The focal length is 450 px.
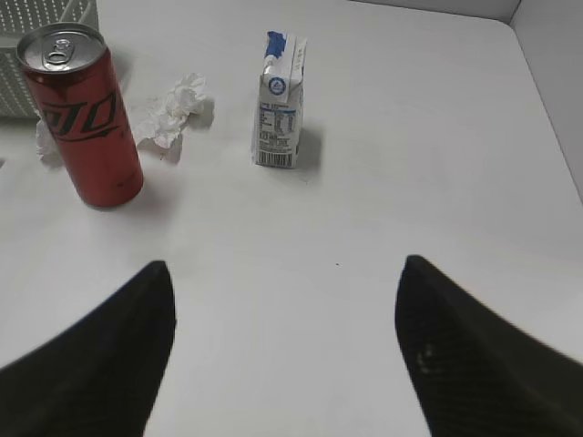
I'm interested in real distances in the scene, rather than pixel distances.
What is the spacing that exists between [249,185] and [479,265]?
0.687 ft

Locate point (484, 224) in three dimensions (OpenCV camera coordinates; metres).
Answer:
(0.171, 0.020, 0.402)

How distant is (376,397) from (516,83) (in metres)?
0.423

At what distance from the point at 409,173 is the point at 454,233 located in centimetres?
7.4

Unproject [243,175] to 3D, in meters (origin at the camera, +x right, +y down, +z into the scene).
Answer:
(-0.046, -0.025, 0.413)

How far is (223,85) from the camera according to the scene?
19.34 inches

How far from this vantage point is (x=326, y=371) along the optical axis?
0.308 m

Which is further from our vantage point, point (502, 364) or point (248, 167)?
point (248, 167)

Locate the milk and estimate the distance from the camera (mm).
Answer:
(281,101), 359 mm

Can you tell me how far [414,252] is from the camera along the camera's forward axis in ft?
1.236

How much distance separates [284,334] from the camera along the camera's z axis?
1.057 ft

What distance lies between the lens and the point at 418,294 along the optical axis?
104mm

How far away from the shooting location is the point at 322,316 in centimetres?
33.3

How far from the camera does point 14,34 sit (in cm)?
50.9

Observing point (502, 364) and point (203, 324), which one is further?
point (203, 324)

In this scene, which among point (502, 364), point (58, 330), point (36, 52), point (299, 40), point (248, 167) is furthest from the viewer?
point (248, 167)

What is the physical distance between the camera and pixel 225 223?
1.240 feet

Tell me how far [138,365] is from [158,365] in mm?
14
